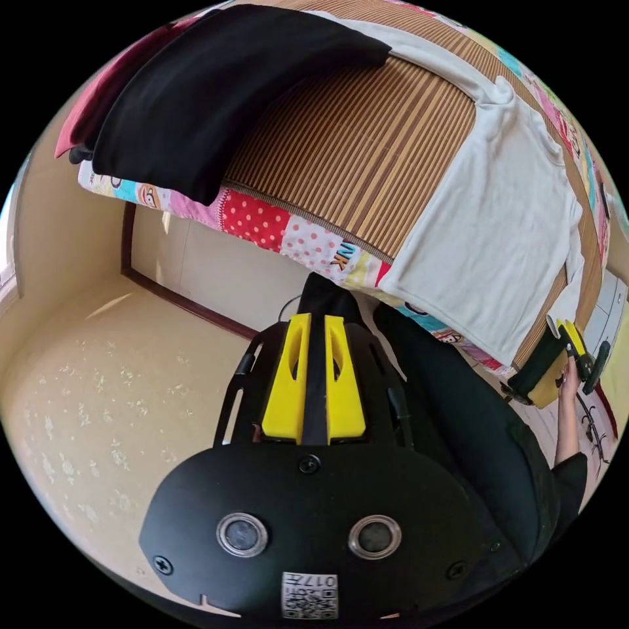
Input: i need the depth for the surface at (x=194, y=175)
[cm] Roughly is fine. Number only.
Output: 15
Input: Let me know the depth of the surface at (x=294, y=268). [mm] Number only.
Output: 1026
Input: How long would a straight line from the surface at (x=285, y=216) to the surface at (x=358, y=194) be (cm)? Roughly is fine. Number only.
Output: 12
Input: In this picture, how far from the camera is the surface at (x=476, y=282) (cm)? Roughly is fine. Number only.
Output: 30
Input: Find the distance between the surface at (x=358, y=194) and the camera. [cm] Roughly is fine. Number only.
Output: 25
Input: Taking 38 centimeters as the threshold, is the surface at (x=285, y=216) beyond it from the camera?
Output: No.
